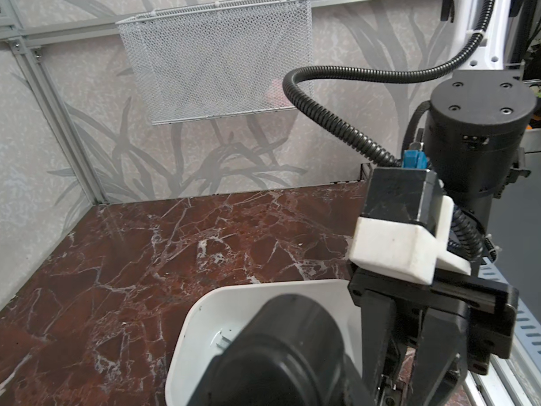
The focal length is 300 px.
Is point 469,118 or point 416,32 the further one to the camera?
point 416,32

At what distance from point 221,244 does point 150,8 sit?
47.5 centimetres

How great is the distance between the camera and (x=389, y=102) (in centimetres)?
70.2

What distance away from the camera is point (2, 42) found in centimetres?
62.4

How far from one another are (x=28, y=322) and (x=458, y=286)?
622mm

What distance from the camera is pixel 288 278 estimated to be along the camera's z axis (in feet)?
1.670

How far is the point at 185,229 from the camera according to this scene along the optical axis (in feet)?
2.146

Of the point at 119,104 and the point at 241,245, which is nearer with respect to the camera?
the point at 241,245

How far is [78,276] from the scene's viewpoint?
578 mm

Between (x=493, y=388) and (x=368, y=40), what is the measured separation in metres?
0.610

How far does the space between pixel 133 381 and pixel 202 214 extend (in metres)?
0.349

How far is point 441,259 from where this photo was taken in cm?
14.8

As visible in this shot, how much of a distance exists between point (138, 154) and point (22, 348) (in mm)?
460

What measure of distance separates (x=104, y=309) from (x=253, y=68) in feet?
1.652

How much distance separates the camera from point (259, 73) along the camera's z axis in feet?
2.050

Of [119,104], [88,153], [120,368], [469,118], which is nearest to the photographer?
[469,118]

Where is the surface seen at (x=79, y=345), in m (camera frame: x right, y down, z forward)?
(-0.286, 0.199, 0.459)

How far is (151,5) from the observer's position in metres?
0.617

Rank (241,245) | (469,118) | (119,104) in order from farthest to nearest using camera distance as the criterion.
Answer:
(119,104), (241,245), (469,118)

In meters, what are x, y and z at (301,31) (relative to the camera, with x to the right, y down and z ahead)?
(0.063, -0.316, 0.584)

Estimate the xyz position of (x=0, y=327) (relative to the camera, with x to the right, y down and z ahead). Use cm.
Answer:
(-44.1, 19.1, 50.6)

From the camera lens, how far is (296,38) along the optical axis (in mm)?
591

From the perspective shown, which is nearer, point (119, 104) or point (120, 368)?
point (120, 368)
